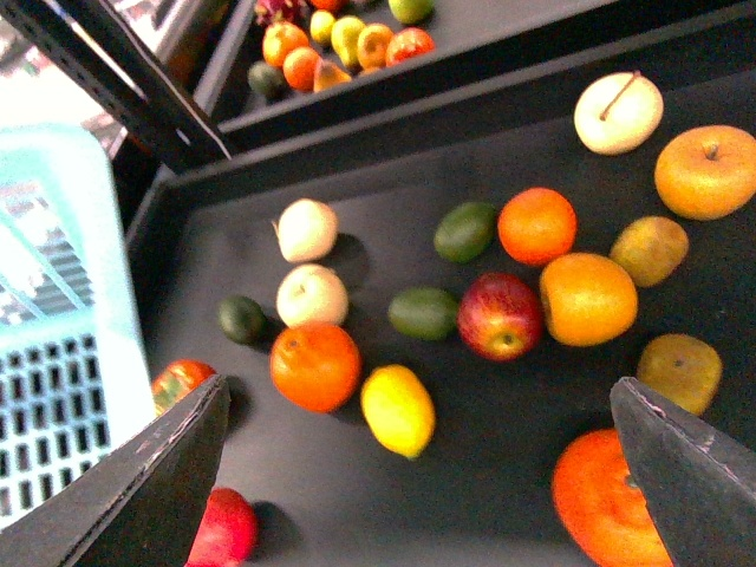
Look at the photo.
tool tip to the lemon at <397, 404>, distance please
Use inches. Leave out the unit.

14.0

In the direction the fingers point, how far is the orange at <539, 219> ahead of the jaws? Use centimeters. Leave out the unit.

37.7

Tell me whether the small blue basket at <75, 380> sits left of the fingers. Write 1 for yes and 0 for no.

1

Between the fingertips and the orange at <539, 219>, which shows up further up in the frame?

the orange at <539, 219>

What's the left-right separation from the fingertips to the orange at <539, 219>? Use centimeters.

right 15.6

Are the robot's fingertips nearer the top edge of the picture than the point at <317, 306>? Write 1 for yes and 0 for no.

0

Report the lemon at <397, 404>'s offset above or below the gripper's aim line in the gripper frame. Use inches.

down 9.7

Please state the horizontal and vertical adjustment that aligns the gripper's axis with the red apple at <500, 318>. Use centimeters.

right 10.5 and down 17.4

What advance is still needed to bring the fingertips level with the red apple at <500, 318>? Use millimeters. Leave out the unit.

292

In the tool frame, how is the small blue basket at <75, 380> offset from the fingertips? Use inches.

left 10.0, down 7.3 and forward 8.4

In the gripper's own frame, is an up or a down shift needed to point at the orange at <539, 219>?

down

